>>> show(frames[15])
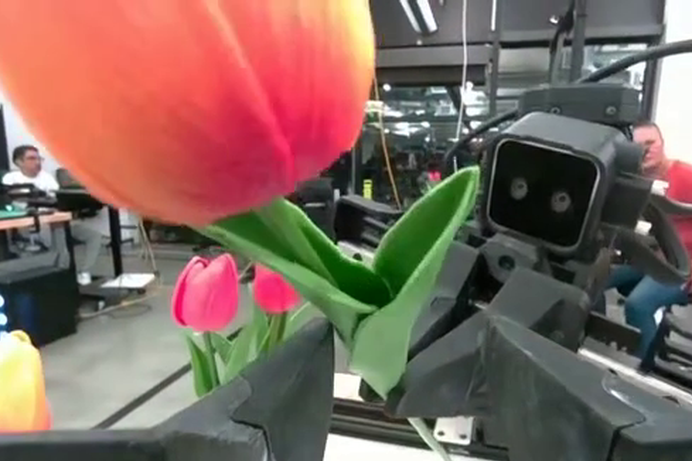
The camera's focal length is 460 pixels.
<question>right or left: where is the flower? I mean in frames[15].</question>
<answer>left</answer>
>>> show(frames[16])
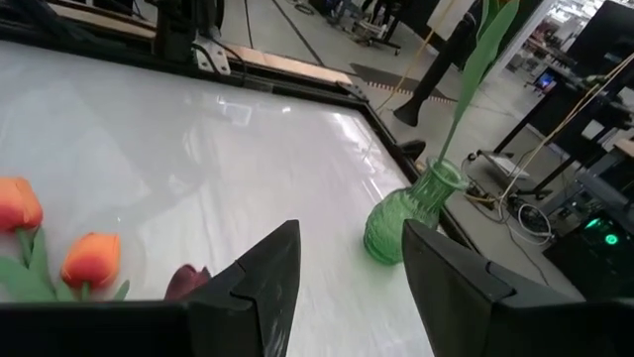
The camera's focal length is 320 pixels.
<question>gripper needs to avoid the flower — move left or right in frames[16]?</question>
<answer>right</answer>
